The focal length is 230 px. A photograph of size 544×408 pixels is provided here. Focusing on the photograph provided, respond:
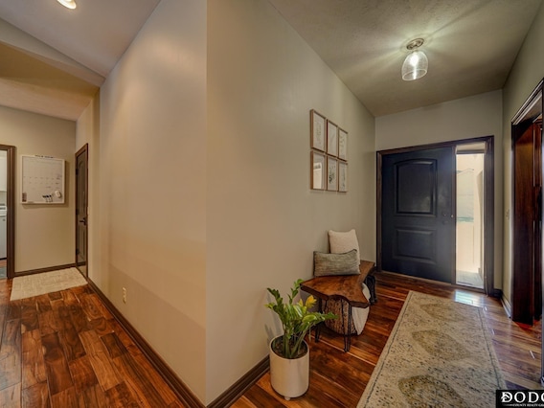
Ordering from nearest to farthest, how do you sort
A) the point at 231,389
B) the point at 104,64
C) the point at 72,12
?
the point at 231,389 < the point at 72,12 < the point at 104,64

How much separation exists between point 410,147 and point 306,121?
238 centimetres

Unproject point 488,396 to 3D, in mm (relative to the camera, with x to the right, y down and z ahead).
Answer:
(1329, 1191, 1508)

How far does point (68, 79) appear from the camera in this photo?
8.42 feet

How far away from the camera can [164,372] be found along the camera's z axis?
1.57m

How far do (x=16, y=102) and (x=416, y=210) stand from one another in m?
6.15

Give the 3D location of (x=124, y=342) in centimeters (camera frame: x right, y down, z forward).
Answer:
(-128, 120, 192)

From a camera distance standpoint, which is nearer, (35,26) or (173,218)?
(173,218)

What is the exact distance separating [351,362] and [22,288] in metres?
4.17

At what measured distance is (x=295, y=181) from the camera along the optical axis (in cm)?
197

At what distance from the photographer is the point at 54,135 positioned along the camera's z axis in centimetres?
371

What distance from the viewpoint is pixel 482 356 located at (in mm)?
1903

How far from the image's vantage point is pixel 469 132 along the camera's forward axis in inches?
129

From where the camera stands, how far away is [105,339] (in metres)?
1.95

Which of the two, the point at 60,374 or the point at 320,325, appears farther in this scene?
the point at 320,325

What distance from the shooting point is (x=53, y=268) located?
3702 mm

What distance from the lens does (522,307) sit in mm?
2436

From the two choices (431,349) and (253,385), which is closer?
(253,385)

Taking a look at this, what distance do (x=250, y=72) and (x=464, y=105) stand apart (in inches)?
130

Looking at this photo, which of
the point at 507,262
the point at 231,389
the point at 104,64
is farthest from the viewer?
the point at 507,262

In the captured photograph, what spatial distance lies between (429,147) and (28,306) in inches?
220

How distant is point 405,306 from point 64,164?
5.59m

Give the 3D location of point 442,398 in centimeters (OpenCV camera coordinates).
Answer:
(103, 119, 147)
